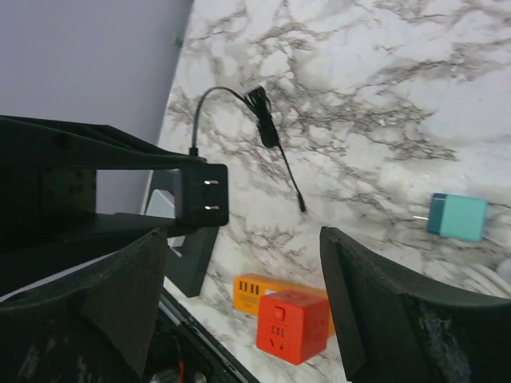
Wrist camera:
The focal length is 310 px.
From the camera's view, the plug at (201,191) is located, with respect to the hand, on the left.
Comparing the orange power strip and the red cube socket, the object at the greater distance from the gripper's fingertips is the orange power strip.
The plug is the target; the vertical direction the red cube socket needs to travel in the image is up.
the orange power strip is the destination; in depth from the camera, the plug goes farther
